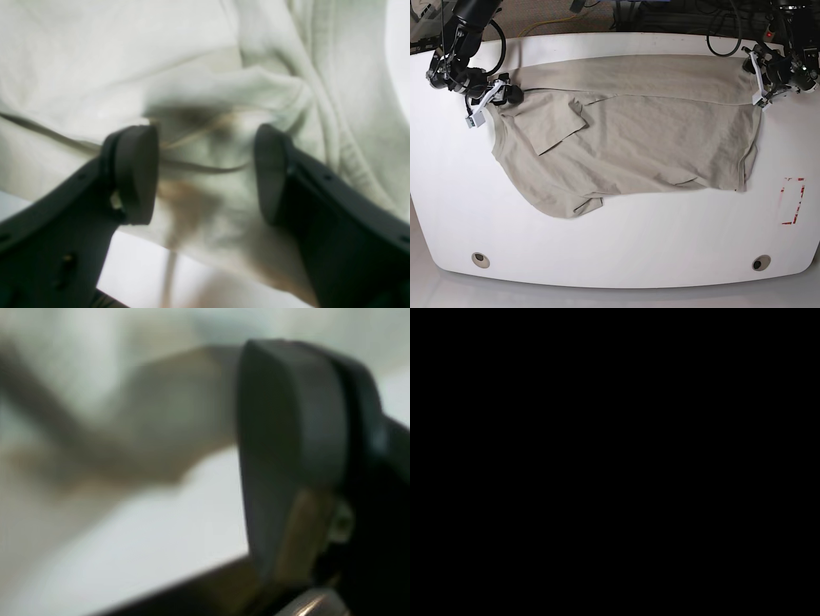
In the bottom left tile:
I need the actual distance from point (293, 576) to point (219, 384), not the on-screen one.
Looks like 58 mm.
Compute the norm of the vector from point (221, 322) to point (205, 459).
35 mm or so.
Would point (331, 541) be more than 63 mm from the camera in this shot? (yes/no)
yes
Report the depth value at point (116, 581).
Roughly 165 mm from the viewpoint.
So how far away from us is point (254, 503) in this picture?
Roughly 103 mm.
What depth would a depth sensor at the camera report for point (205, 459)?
It's about 147 mm away.
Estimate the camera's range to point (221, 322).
131 mm from the camera.
